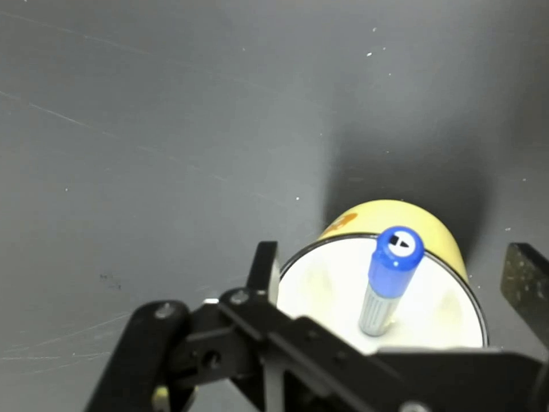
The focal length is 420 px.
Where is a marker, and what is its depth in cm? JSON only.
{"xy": [392, 268], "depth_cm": 14.6}
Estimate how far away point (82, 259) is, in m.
0.33
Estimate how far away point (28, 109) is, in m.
0.30
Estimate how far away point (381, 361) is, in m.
0.08
